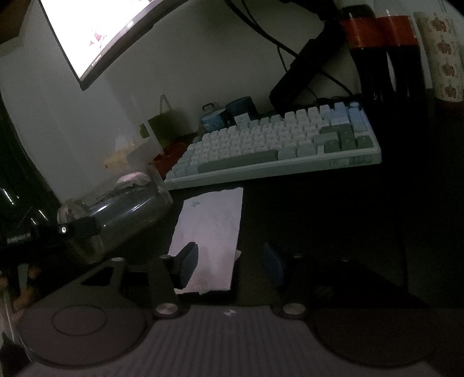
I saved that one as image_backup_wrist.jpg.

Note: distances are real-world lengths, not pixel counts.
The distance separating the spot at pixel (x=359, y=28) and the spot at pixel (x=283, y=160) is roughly 24 cm.
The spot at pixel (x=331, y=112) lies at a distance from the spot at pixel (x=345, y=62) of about 21 cm.
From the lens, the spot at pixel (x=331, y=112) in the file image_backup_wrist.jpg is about 27 cm away.
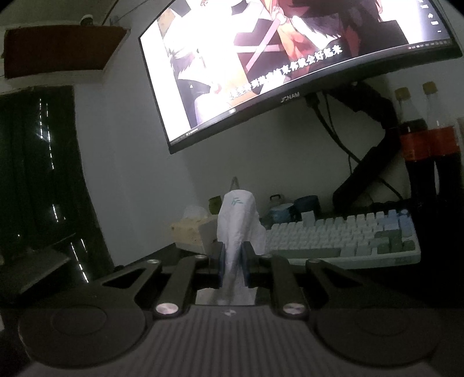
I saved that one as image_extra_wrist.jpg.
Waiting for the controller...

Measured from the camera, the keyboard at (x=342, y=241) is 30 cm away.
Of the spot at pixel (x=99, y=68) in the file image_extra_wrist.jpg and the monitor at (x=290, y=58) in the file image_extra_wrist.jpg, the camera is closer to the monitor at (x=290, y=58) in the file image_extra_wrist.jpg.
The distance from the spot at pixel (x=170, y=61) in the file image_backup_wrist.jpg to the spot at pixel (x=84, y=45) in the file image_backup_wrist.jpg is 29 cm.
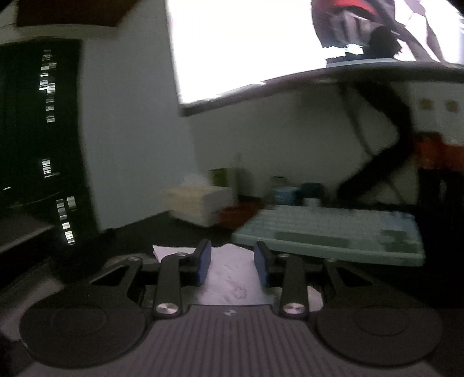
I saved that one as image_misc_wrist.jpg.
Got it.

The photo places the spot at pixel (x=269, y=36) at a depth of 29 cm.
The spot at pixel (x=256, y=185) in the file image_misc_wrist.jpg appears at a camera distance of 71 cm.
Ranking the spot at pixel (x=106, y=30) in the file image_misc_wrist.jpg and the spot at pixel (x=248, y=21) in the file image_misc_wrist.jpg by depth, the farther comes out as the spot at pixel (x=106, y=30) in the file image_misc_wrist.jpg.
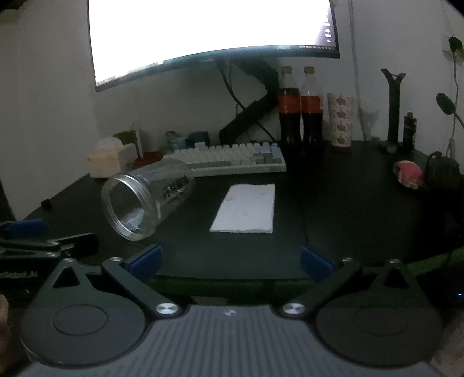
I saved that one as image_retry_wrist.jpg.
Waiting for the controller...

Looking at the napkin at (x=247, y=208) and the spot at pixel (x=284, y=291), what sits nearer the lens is the spot at pixel (x=284, y=291).
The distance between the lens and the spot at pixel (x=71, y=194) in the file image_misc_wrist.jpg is 104 cm.
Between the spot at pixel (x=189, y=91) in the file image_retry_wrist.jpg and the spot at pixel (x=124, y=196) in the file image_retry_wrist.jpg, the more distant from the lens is the spot at pixel (x=189, y=91) in the file image_retry_wrist.jpg.
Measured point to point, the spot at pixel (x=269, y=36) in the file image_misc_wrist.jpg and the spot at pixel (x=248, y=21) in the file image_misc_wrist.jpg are 5 cm apart.
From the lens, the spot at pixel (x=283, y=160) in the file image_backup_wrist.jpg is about 24 cm away.
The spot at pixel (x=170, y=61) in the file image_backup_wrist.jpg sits 52 cm from the camera.
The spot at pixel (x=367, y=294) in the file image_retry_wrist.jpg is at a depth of 5 cm.
